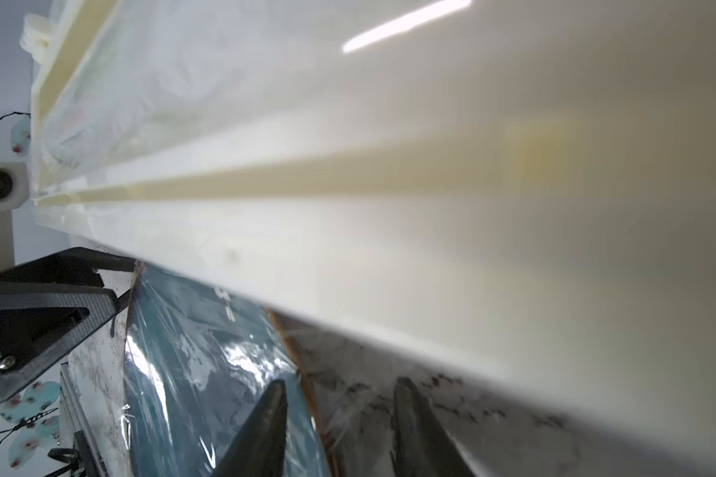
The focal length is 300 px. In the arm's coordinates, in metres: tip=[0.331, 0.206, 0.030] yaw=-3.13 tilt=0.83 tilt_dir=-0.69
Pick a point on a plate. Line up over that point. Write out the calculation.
Plate: at (199, 356)
Spot straight below the gripper: (371, 375)
Offset right in the image ~ -0.101 m
Offset up in the image ~ -0.014 m, ignoring height (the point only appears above the landing spot because of the viewpoint)
Image right, in the arm's axes = (cos(yaw), sin(yaw)) = (cos(-3.13), sin(-3.13)) = (-1.000, -0.012)
Image up, in the arm's axes = (-sin(yaw), cos(yaw)) = (0.012, -1.000)
Move = offset right * image right + offset up * image up = -0.101 * (-1.000, -0.012) + (-0.014) * (0.012, -1.000) = (0.101, 0.015) m
Goal = tip + move = (0.331, 0.206) + (0.101, 0.015) = (0.432, 0.221) m
Length of the move = sqrt(0.101**2 + 0.015**2) = 0.102 m
Lined up before moving (within 0.02 m)? 0.102 >= 0.02, so no
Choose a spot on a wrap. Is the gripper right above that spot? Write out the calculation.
Wrap: at (346, 420)
Spot straight below the gripper: (371, 375)
Offset right in the image ~ -0.012 m
Offset up in the image ~ -0.022 m
Image right, in the arm's axes = (cos(yaw), sin(yaw)) = (cos(-3.13), sin(-3.13)) = (-1.000, -0.012)
Image up, in the arm's axes = (-sin(yaw), cos(yaw)) = (0.012, -1.000)
Move = offset right * image right + offset up * image up = -0.012 * (-1.000, -0.012) + (-0.022) * (0.012, -1.000) = (0.012, 0.022) m
Goal = tip + move = (0.331, 0.206) + (0.012, 0.022) = (0.343, 0.228) m
Length of the move = sqrt(0.012**2 + 0.022**2) = 0.025 m
Lined up (within 0.02 m)? 0.025 >= 0.02, so no
